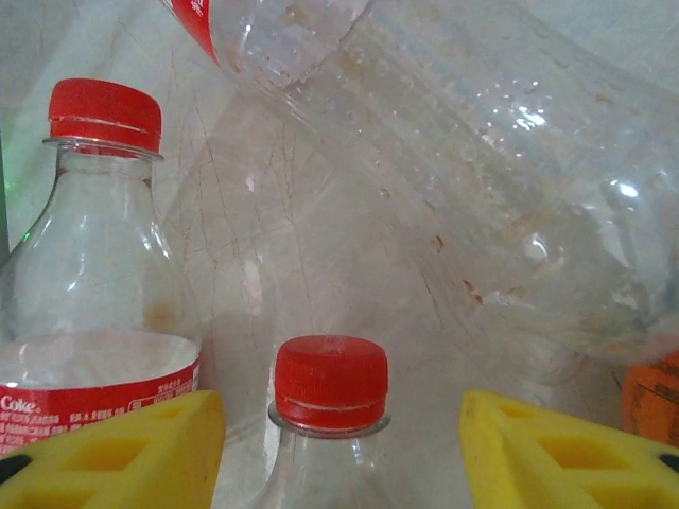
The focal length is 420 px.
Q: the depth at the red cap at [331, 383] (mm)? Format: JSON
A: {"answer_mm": 99}
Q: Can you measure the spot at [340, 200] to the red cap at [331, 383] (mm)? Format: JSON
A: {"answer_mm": 65}
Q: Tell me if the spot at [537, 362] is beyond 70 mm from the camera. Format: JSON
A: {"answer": true}
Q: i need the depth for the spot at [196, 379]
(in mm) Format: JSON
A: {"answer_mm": 134}
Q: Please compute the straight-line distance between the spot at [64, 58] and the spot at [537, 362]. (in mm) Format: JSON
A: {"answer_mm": 211}
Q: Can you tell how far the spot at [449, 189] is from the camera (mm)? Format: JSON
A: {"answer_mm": 133}
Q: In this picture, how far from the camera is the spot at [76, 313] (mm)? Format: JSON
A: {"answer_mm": 118}
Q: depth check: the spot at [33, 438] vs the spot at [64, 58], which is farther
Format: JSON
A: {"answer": "spot at [64, 58]"}
